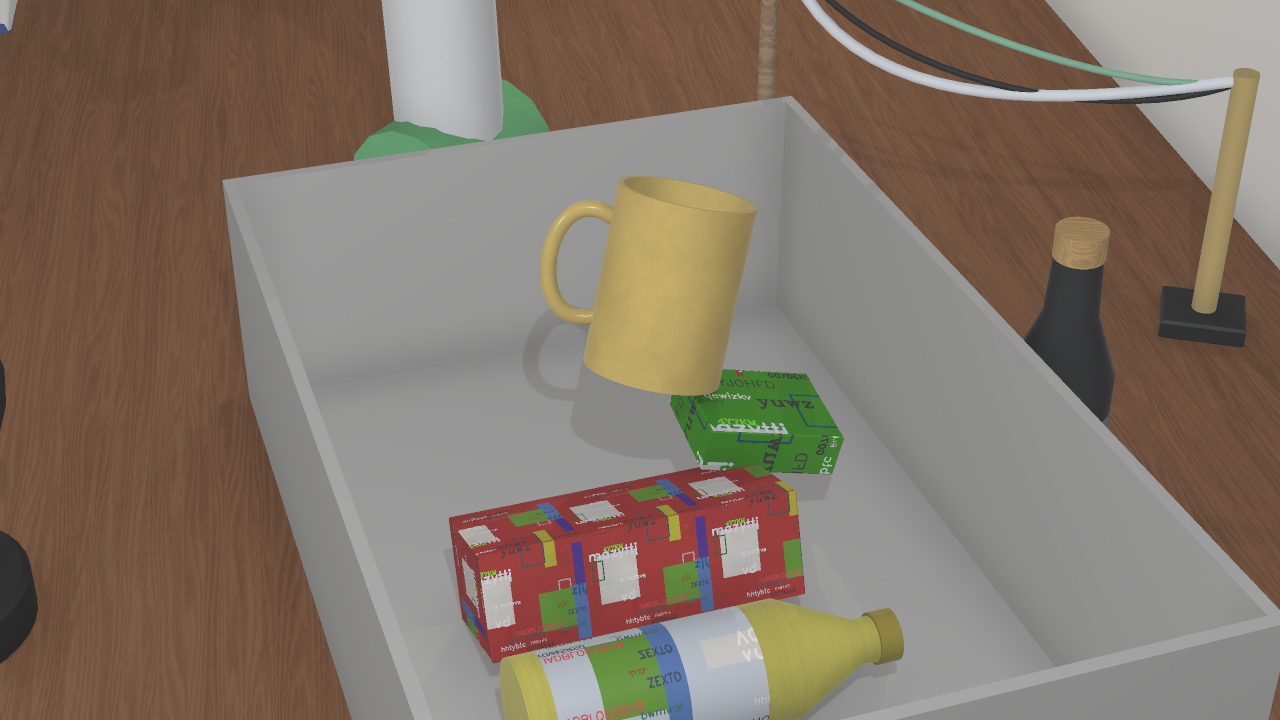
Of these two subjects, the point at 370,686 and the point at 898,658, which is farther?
the point at 898,658

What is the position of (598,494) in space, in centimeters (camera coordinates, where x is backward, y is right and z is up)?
(-116.7, -2.5, -8.0)

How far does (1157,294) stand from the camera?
149.5 cm

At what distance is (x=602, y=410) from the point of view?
1.356m

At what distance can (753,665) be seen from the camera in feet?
3.445

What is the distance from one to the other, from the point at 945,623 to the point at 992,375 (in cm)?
15.0

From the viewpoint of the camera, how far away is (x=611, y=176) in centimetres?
136.8

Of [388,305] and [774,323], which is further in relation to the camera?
[774,323]

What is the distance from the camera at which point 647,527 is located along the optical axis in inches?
43.80

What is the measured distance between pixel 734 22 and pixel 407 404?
717mm

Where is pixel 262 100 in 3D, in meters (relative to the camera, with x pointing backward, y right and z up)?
(-1.776, -0.340, 0.234)

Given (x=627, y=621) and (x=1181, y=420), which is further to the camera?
(x=1181, y=420)

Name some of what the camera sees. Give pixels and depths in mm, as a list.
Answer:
- bottle (701, 666): 1044 mm

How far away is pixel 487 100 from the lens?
139.4 centimetres

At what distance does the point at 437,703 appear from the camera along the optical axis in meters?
1.110

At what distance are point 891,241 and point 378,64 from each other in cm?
74.2

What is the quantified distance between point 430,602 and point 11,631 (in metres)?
0.241

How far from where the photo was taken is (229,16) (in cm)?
193.6
